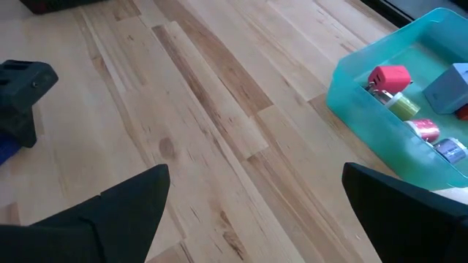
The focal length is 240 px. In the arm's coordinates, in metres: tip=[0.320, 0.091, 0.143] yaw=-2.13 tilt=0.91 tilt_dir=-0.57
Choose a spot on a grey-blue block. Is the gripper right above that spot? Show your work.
Grey-blue block: at (446, 92)
Going straight down, the gripper lands at: (246, 229)
Error right in the picture ~ 0.279 m
Error up in the picture ~ 0.177 m
Picture right, in the arm's axes = (cos(yaw), sin(yaw)) = (cos(-2.13), sin(-2.13)) = (-0.531, -0.848)
Picture up, in the arm's axes = (-sin(yaw), cos(yaw)) = (0.848, -0.531)
Move = error right * picture right + error up * picture up = 0.279 * (-0.531, -0.848) + 0.177 * (0.848, -0.531) = (0.002, -0.331) m
New position = tip + move = (0.320, 0.091) + (0.002, -0.331) = (0.322, -0.240) m
Distance to move = sqrt(0.002**2 + (-0.331)**2) = 0.331 m
Lined up (within 0.02 m)? 0.331 >= 0.02, so no
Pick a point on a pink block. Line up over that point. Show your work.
Pink block: at (390, 77)
Going straight down, the gripper lands at: (246, 229)
Error right in the picture ~ 0.201 m
Error up in the picture ~ 0.194 m
Picture right, in the arm's axes = (cos(yaw), sin(yaw)) = (cos(-2.13), sin(-2.13)) = (-0.531, -0.848)
Picture up, in the arm's axes = (-sin(yaw), cos(yaw)) = (0.848, -0.531)
Move = error right * picture right + error up * picture up = 0.201 * (-0.531, -0.848) + 0.194 * (0.848, -0.531) = (0.058, -0.273) m
New position = tip + move = (0.320, 0.091) + (0.058, -0.273) = (0.378, -0.182) m
Distance to move = sqrt(0.058**2 + (-0.273)**2) = 0.279 m
Lined up before moving (within 0.02 m)? 0.279 >= 0.02, so no
